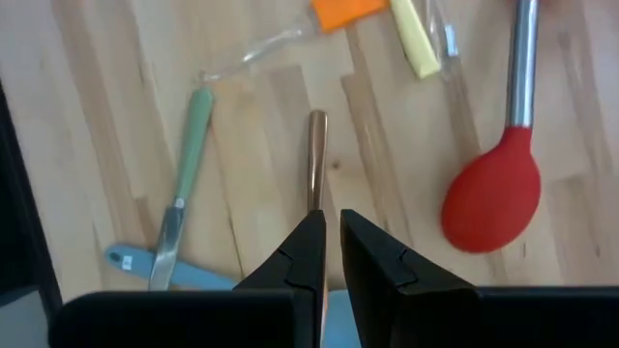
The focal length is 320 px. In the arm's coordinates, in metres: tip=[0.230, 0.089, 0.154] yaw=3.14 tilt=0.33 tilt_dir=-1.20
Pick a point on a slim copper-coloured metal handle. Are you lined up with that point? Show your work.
Slim copper-coloured metal handle: pixel (316, 154)
Spot straight below the gripper: (344, 183)
Gap right in the picture ≈ -0.024 m
Gap up in the picture ≈ 0.026 m
Picture right, in the arm's axes = (cos(yaw), sin(yaw)) = (cos(3.14), sin(3.14)) = (-1.000, 0.002)
Picture up, in the arm's axes = (-sin(yaw), cos(yaw)) = (-0.002, -1.000)
Move = gap right × picture right + gap up × picture up = -0.024 × (-1.000, 0.002) + 0.026 × (-0.002, -1.000) = (0.024, -0.026) m
Goal = tip + move = (0.230, 0.089) + (0.024, -0.026) = (0.254, 0.063) m
Distance to move = √(0.024² + (-0.026)²) = 0.035 m
Lined up (within 0.02 m)? 0.035 ≥ 0.02, so no
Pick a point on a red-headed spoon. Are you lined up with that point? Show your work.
Red-headed spoon: pixel (491, 197)
Spot straight below the gripper: (344, 183)
Gap right in the picture ≈ 0.115 m
Gap up in the picture ≈ -0.009 m
Picture right, in the arm's axes = (cos(yaw), sin(yaw)) = (cos(3.14), sin(3.14)) = (-1.000, 0.002)
Picture up, in the arm's axes = (-sin(yaw), cos(yaw)) = (-0.002, -1.000)
Move = gap right × picture right + gap up × picture up = 0.115 × (-1.000, 0.002) + (-0.009) × (-0.002, -1.000) = (-0.115, 0.009) m
Goal = tip + move = (0.230, 0.089) + (-0.115, 0.009) = (0.115, 0.098) m
Distance to move = √((-0.115)² + 0.009²) = 0.115 m
Lined up (within 0.02 m)? 0.115 ≥ 0.02, so no
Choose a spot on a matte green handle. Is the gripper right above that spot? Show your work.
Matte green handle: pixel (191, 135)
Spot straight below the gripper: (344, 183)
Gap right in the picture ≈ -0.131 m
Gap up in the picture ≈ 0.042 m
Picture right, in the arm's axes = (cos(yaw), sin(yaw)) = (cos(3.14), sin(3.14)) = (-1.000, 0.002)
Picture up, in the arm's axes = (-sin(yaw), cos(yaw)) = (-0.002, -1.000)
Move = gap right × picture right + gap up × picture up = -0.131 × (-1.000, 0.002) + 0.042 × (-0.002, -1.000) = (0.131, -0.042) m
Goal = tip + move = (0.230, 0.089) + (0.131, -0.042) = (0.361, 0.047) m
Distance to move = √(0.131² + (-0.042)²) = 0.138 m
Lined up (within 0.02 m)? 0.138 ≥ 0.02, so no
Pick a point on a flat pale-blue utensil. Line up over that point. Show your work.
Flat pale-blue utensil: pixel (199, 277)
Spot straight below the gripper: (344, 183)
Gap right in the picture ≈ -0.127 m
Gap up in the picture ≈ -0.083 m
Picture right, in the arm's axes = (cos(yaw), sin(yaw)) = (cos(3.14), sin(3.14)) = (-1.000, 0.002)
Picture up, in the arm's axes = (-sin(yaw), cos(yaw)) = (-0.002, -1.000)
Move = gap right × picture right + gap up × picture up = -0.127 × (-1.000, 0.002) + (-0.083) × (-0.002, -1.000) = (0.127, 0.083) m
Goal = tip + move = (0.230, 0.089) + (0.127, 0.083) = (0.357, 0.172) m
Distance to move = √(0.127² + 0.083²) = 0.152 m
Lined up before the move (within 0.02 m)? 0.152 ≥ 0.02, so no
